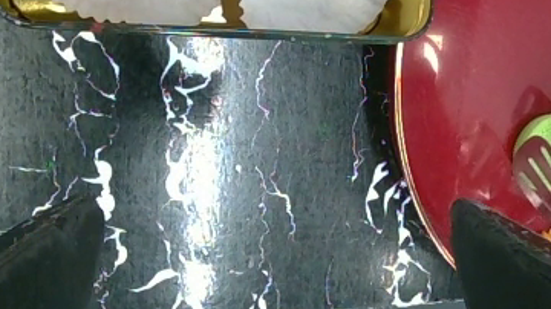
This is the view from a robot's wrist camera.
With a left-right mirroring error, which side of the gripper would the green cookie show up on in the camera image, right or left?
Answer: left
Scanning the gripper right-to-left across the camera view, does it line up with the green cookie after or before crossing where it is now?
Answer: before
